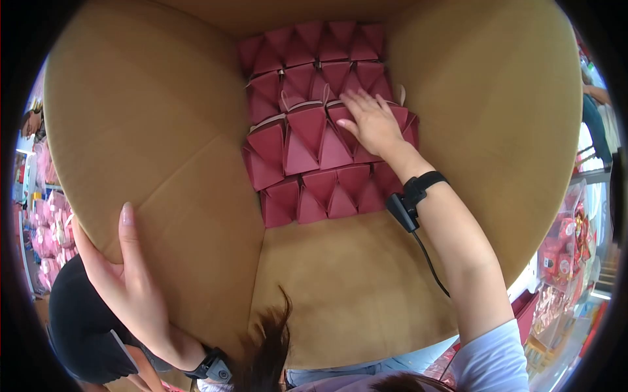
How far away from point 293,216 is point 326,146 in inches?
7.92

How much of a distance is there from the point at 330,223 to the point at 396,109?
325 mm

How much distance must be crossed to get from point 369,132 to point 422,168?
0.377 feet

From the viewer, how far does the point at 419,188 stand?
0.251m

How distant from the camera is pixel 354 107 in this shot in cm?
35.0

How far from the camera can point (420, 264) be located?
0.349m

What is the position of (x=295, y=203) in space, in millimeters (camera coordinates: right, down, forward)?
(-61, 14, 498)

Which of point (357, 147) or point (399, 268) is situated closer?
point (399, 268)

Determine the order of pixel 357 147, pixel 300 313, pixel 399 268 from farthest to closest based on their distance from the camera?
pixel 357 147 > pixel 399 268 > pixel 300 313

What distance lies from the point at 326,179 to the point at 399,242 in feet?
0.732

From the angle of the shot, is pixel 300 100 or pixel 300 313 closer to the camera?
pixel 300 313

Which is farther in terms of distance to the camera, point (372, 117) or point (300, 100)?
point (300, 100)

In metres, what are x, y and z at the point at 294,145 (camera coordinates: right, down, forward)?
(-0.056, -0.115, 0.433)

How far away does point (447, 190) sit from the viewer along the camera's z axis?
23.0cm

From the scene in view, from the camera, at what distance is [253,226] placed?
17.34 inches

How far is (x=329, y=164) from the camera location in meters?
0.448

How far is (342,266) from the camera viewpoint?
0.400m

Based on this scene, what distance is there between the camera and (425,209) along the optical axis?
0.807ft

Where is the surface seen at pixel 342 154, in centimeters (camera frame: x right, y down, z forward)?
(4.8, -9.6, 43.9)

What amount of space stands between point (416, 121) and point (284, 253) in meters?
0.432

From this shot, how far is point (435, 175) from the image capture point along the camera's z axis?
254 mm

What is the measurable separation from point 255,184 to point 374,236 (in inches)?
11.96

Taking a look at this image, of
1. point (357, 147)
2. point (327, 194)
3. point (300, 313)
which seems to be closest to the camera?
point (300, 313)
